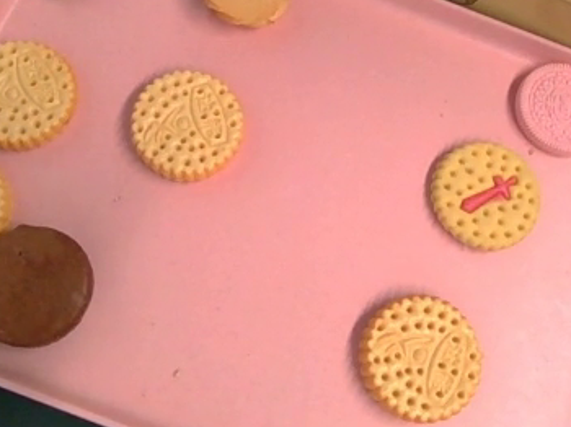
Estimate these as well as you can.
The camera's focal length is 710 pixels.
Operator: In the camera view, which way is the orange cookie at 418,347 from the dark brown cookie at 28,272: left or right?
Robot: right
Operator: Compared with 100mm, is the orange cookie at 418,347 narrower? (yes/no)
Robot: yes
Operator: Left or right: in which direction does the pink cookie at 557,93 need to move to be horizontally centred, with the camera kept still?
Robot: left
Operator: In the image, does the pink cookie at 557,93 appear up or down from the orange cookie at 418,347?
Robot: up
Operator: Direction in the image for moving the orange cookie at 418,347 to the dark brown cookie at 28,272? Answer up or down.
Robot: up
